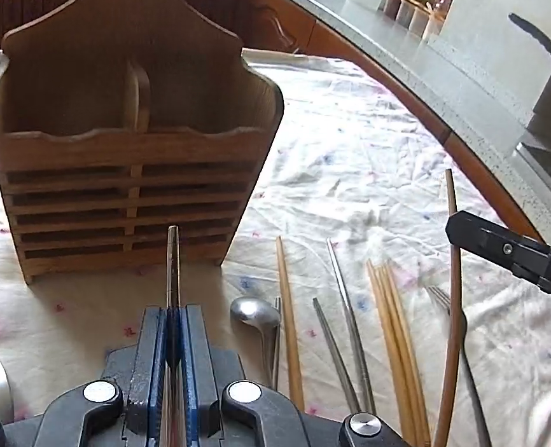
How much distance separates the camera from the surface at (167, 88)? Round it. 22 cm.
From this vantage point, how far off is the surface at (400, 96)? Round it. 68 cm.
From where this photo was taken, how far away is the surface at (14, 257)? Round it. 22 cm.
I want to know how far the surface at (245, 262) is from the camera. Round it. 29 cm.
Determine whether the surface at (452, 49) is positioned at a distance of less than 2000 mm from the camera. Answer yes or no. Yes.
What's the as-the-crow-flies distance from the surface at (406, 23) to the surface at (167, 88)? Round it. 106 cm.
